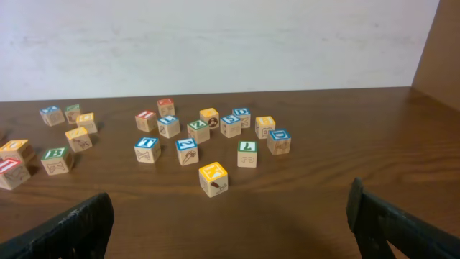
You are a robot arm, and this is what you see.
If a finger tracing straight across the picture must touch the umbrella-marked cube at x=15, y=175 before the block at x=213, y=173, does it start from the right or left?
left
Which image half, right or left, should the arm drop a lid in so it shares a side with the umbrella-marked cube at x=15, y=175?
left
